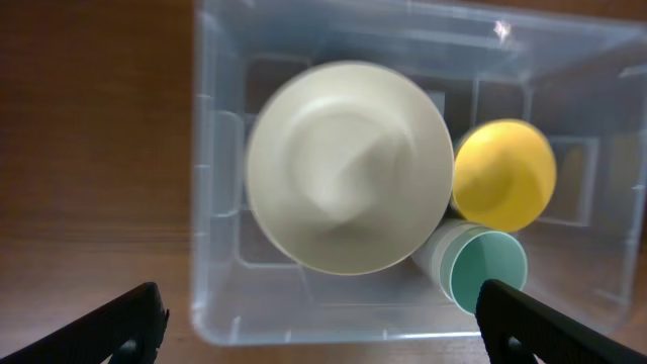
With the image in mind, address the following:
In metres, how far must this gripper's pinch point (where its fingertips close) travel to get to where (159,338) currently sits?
0.05

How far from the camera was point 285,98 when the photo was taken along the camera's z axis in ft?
1.01

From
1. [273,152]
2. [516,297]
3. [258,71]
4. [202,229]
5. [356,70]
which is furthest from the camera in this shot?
[258,71]

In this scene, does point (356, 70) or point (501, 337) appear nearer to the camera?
point (501, 337)

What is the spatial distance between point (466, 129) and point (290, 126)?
219 millimetres

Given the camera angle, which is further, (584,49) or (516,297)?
(584,49)

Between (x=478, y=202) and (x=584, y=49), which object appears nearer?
(x=584, y=49)

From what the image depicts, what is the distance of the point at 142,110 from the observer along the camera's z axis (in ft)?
1.16

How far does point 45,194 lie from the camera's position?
0.35 meters

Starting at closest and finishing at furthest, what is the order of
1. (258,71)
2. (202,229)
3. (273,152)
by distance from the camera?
1. (202,229)
2. (273,152)
3. (258,71)

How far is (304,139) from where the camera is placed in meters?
0.35

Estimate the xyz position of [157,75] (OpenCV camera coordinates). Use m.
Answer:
(-0.181, -0.116, 0.352)

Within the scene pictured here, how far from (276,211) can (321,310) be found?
10.4 centimetres

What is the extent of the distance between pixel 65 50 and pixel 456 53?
0.40 metres

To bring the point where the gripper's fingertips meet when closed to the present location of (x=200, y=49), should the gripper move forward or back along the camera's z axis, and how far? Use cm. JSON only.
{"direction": "forward", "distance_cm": 14.4}

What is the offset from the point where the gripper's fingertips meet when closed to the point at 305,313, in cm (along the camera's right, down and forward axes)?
(-1.6, 8.2, 19.4)

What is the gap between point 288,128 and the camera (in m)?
0.34

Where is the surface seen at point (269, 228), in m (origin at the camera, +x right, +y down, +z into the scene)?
(-0.053, 0.043, 0.312)

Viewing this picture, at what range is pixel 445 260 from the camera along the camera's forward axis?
0.28 metres

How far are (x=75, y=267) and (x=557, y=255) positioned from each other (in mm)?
596

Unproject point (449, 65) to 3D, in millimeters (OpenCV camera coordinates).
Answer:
(140, -133, 369)

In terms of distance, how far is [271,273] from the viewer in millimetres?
384

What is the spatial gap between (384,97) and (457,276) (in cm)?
18.6

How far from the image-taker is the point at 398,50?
33.3 cm

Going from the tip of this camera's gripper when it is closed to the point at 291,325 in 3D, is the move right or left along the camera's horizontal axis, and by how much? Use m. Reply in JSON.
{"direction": "left", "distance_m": 0.027}

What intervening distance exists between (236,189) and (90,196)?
6.29 inches

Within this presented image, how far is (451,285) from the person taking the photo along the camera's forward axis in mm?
279
